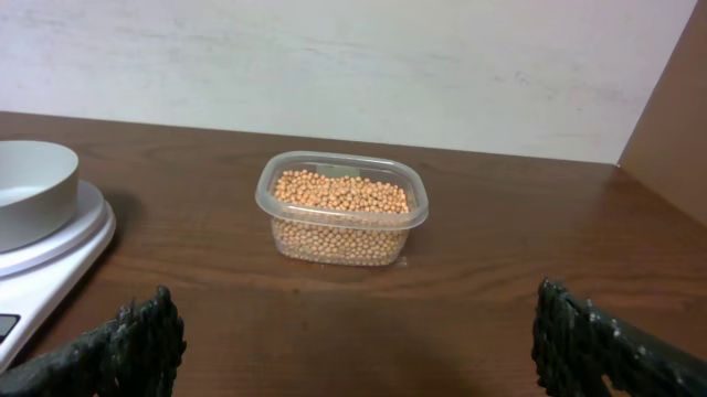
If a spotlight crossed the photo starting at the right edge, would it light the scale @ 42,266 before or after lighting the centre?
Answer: After
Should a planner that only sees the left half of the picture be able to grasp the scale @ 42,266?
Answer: Yes
